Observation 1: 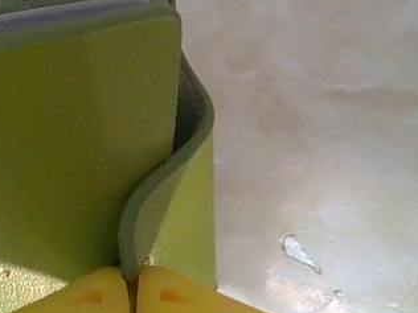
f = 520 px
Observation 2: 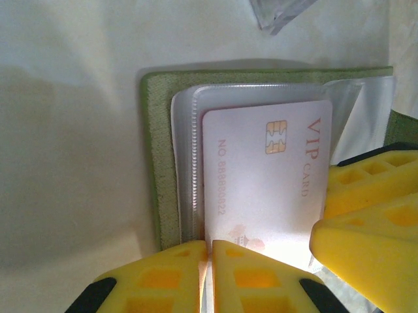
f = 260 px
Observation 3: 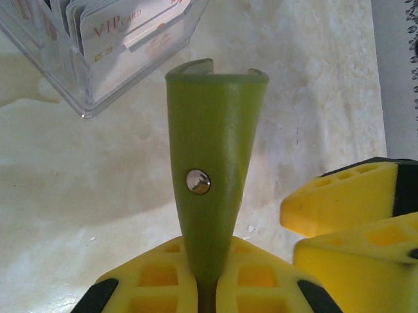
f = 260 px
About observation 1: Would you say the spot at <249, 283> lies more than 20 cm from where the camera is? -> No.
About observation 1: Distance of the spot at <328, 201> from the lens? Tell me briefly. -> Approximately 14.4 cm.
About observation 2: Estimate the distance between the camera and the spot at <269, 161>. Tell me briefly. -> Roughly 9.4 cm from the viewpoint.
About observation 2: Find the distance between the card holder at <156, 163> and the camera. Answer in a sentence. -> Its depth is about 8.1 cm.
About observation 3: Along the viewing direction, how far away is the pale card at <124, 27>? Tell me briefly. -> Maybe 12.3 cm.
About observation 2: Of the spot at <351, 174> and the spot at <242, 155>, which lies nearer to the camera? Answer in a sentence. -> The nearer one is the spot at <242, 155>.
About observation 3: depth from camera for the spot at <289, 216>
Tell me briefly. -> Roughly 14.1 cm from the viewpoint.
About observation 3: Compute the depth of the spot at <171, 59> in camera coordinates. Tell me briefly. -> Roughly 19.3 cm.
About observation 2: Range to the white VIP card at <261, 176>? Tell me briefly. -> 9.5 cm from the camera.
